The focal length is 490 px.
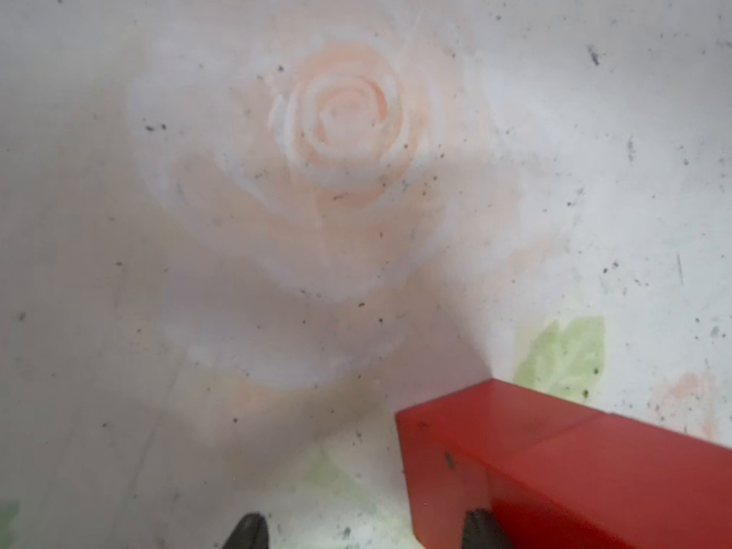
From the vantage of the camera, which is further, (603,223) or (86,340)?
(603,223)

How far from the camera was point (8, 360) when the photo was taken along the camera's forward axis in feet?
0.31

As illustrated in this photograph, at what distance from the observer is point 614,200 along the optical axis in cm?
15.8

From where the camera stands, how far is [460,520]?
4.14 inches

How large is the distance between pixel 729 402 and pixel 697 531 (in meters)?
0.14

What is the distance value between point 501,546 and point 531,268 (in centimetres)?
8.0

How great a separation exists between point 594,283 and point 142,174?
0.13 meters

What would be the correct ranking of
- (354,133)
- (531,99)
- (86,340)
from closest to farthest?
(86,340) < (354,133) < (531,99)

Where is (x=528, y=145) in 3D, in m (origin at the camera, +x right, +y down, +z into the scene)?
(0.048, -0.036, 0.144)

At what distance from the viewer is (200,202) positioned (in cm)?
10.9

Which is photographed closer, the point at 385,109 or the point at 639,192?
the point at 385,109

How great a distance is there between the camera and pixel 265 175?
0.11m

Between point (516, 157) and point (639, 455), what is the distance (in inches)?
3.29

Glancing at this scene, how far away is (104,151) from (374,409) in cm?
8.2

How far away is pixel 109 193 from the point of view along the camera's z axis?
0.10m

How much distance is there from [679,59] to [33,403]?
21.1 centimetres

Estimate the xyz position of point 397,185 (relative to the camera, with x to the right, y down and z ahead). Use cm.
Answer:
(0.8, -2.2, 12.8)

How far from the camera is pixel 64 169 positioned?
99mm

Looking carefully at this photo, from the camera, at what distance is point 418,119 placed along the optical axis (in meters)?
0.13

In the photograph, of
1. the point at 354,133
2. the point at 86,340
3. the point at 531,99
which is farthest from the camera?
the point at 531,99

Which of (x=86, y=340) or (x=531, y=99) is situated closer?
(x=86, y=340)

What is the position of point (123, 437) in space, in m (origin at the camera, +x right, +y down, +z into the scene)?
(-0.050, 0.031, 0.103)

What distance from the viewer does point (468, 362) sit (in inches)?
5.34
